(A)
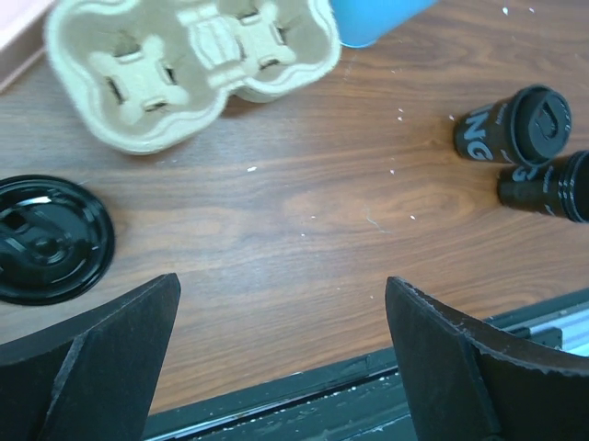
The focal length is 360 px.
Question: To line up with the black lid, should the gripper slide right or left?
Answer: Right.

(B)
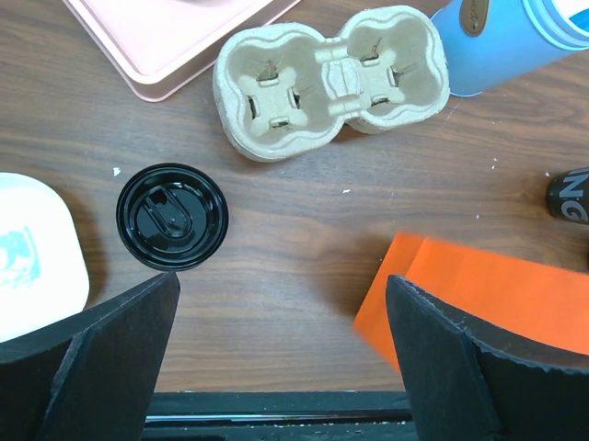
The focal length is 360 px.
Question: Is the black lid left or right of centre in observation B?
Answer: Left.

